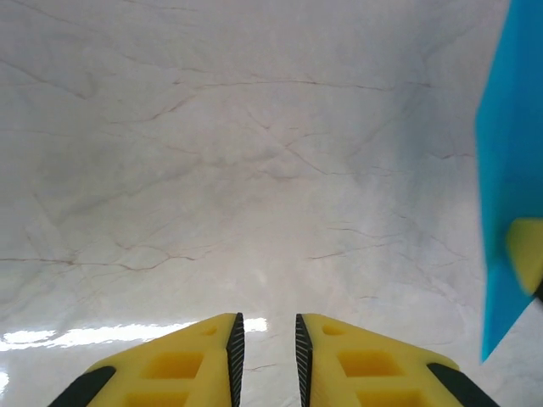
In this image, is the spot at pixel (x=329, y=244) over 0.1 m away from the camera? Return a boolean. true
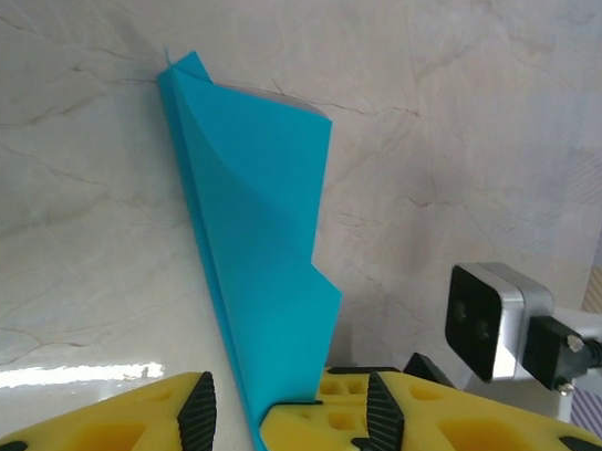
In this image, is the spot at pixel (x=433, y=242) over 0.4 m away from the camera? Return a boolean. false
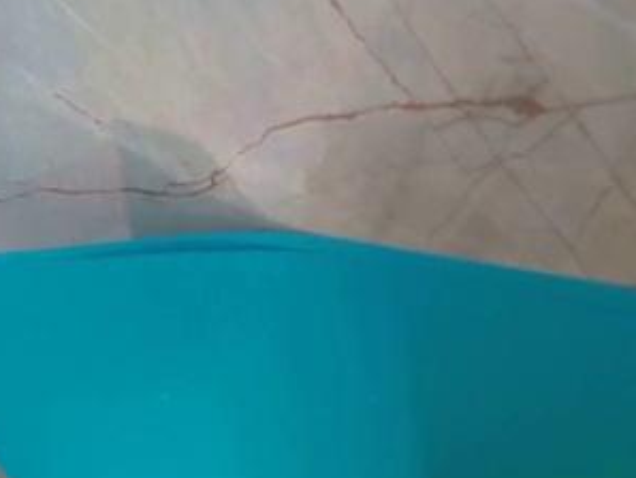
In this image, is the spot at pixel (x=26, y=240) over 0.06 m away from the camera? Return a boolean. true
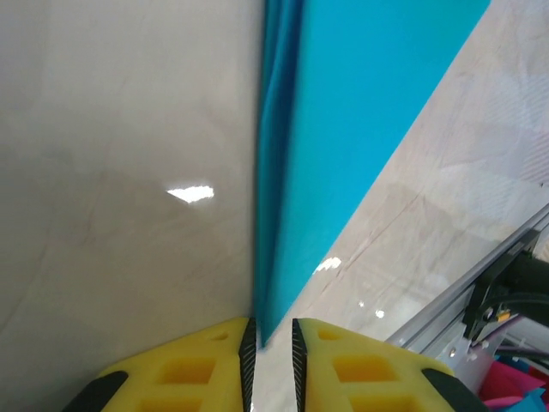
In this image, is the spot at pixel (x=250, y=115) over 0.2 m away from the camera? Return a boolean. false
